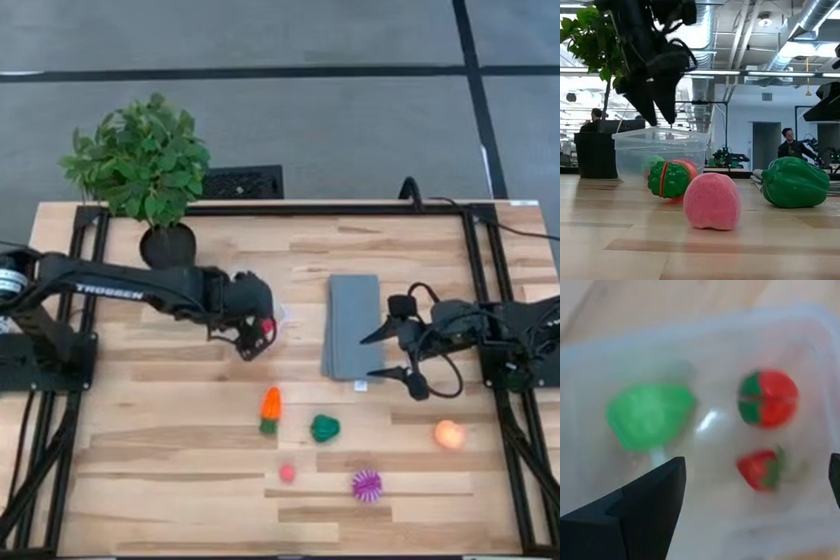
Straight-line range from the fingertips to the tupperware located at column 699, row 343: 0.144 m.
